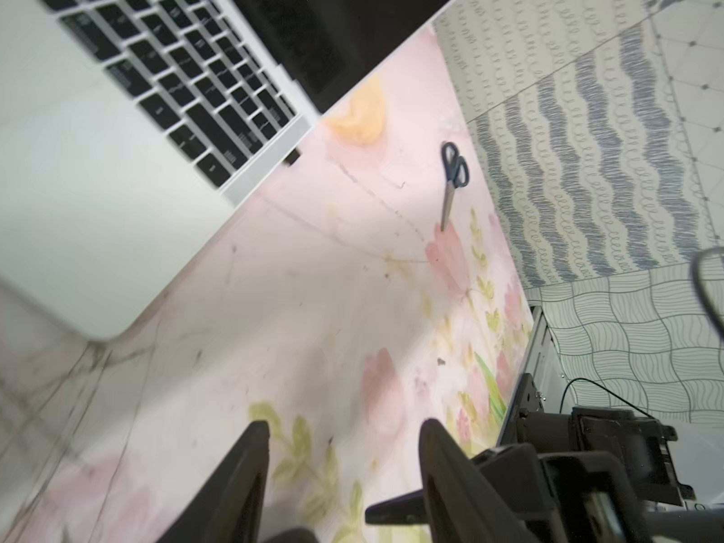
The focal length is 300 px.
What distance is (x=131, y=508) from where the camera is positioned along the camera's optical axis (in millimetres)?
128

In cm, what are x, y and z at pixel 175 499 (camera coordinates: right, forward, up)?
(-8.8, 14.1, -10.1)

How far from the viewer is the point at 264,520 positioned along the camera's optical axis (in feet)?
0.555

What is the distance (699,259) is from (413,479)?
22.97 inches

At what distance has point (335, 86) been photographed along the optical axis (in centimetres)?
23.3

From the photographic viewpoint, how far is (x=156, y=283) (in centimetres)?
15.0

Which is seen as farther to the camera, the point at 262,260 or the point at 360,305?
the point at 360,305

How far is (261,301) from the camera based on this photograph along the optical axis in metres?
0.193

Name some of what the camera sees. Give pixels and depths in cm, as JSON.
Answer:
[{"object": "wireless mouse receiver", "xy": [287, 154], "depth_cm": 22.3}]

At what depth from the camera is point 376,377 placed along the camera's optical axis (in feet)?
0.851

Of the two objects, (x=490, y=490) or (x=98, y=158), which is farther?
(x=98, y=158)

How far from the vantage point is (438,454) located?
8.4 centimetres

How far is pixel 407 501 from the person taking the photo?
0.459 feet

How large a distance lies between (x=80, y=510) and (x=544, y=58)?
735mm

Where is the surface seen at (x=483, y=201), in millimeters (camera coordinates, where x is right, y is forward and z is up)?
(214, 553, 118)

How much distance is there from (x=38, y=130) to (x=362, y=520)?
0.925 feet

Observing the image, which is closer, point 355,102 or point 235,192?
point 235,192
